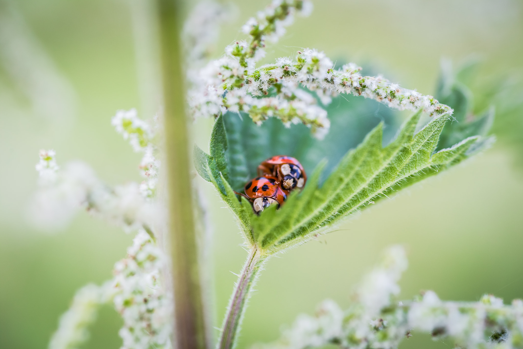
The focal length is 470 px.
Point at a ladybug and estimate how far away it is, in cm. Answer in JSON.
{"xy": [284, 171], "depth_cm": 6.1}
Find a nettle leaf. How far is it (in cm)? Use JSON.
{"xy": [320, 192], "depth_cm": 5.1}
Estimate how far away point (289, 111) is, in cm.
5.1
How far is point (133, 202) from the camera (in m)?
0.04
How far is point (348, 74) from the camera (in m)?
0.05
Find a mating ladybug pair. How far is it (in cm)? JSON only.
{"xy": [275, 181], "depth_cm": 6.0}
